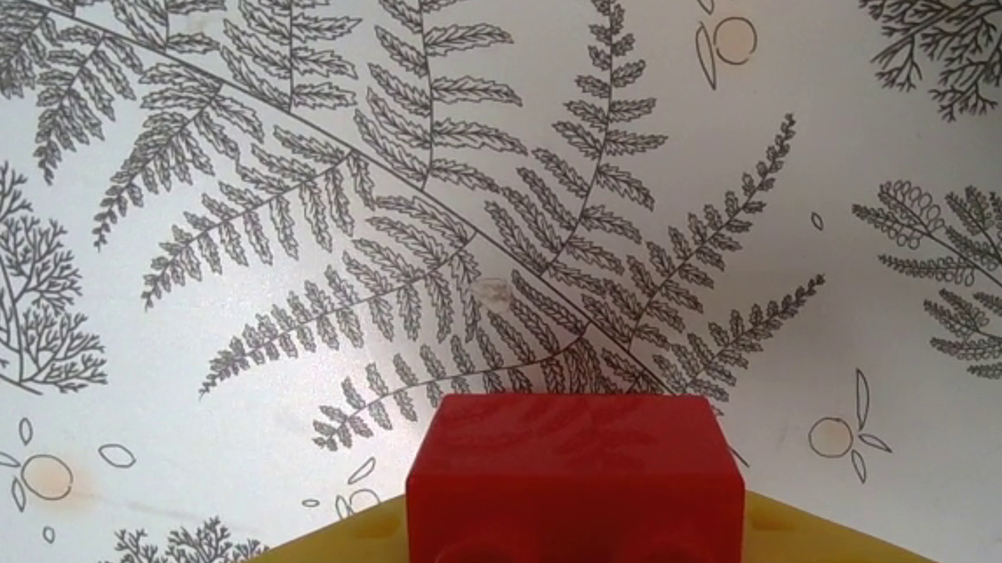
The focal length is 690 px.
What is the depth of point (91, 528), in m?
0.13
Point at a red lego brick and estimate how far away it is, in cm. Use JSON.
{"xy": [577, 520], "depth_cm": 6.7}
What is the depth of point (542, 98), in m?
0.11
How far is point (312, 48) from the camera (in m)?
0.11
